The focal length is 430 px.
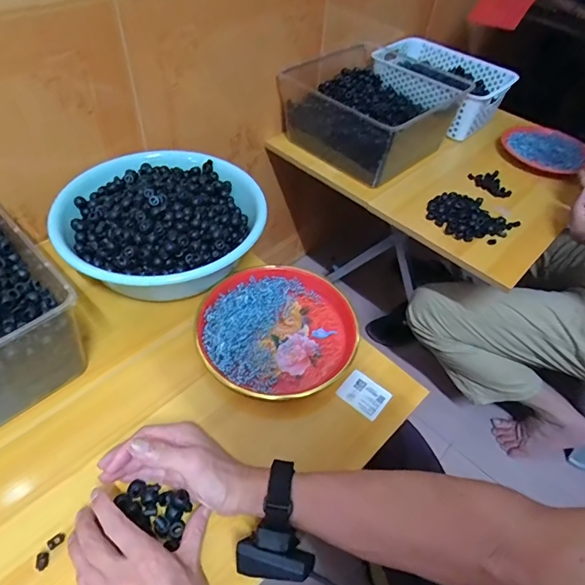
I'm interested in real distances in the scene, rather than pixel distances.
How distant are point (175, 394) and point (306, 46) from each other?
2.238ft

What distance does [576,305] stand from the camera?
2.455ft

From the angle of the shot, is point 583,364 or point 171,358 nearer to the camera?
point 171,358

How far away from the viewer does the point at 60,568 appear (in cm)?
40.6

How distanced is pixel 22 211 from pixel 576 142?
3.040ft

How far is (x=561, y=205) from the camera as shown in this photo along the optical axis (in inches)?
30.82

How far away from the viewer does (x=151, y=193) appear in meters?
0.60

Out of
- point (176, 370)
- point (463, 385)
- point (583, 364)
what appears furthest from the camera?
point (463, 385)

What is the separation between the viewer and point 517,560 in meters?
0.32

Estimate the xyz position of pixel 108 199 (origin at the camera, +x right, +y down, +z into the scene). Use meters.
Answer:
(-0.265, -0.133, 0.615)

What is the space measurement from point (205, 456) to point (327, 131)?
0.68m

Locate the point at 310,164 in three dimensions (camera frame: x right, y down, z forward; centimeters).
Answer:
(3.7, -25.8, 86.1)

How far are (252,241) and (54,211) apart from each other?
0.883 ft

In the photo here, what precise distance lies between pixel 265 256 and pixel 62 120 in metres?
0.87

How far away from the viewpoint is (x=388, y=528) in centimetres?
37.8

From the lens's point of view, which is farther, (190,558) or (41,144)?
(41,144)

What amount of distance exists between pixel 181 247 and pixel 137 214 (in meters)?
0.08

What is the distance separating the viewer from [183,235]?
1.916ft

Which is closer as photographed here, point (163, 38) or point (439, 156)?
point (163, 38)

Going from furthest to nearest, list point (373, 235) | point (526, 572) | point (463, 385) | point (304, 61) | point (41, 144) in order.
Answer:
point (373, 235)
point (463, 385)
point (304, 61)
point (41, 144)
point (526, 572)

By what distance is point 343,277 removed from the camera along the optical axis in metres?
1.28

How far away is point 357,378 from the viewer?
56.3 cm

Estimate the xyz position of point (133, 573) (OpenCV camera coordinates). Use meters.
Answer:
(-0.138, 0.242, 0.368)
